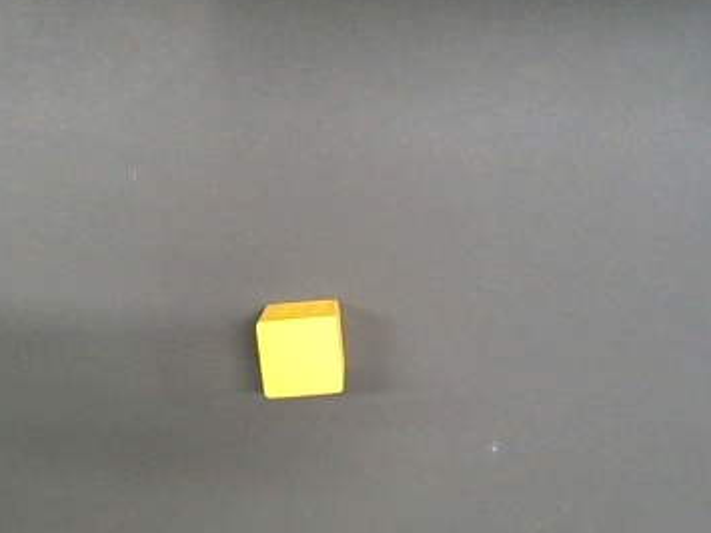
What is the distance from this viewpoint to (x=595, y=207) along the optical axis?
20.54 inches

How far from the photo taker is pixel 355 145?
0.515 m

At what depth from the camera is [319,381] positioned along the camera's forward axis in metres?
0.485

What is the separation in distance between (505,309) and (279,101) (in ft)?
0.675

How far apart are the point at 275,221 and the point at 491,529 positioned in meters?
0.270

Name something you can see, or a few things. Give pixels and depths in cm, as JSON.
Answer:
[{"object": "block", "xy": [301, 349], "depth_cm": 48.3}]

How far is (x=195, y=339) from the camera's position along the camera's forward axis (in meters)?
0.534

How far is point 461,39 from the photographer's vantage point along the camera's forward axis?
505 millimetres

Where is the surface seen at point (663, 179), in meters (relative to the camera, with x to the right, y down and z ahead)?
(0.200, -0.056, 0.519)

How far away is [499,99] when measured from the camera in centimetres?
51.1

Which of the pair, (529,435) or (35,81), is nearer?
(35,81)

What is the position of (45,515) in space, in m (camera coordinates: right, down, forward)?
(-0.231, 0.186, 0.555)

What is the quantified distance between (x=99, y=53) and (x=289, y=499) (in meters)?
0.336

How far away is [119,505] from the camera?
55.4 cm

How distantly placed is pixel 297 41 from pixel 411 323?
202 millimetres

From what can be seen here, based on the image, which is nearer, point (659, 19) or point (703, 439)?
point (659, 19)

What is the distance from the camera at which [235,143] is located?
1.686ft
